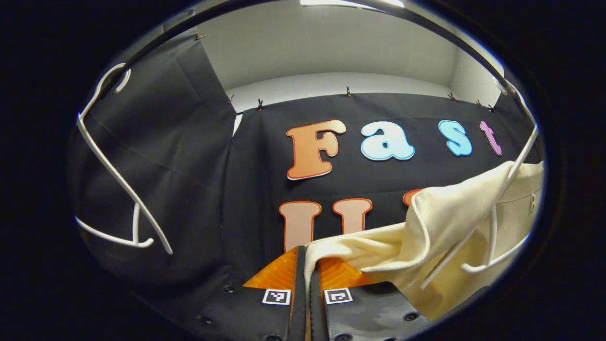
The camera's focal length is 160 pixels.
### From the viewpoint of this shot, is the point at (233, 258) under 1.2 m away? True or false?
true

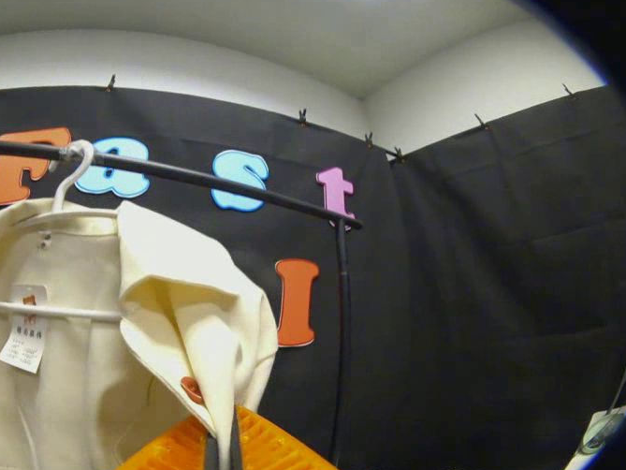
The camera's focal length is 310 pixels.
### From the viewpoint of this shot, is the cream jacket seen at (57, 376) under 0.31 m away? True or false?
true

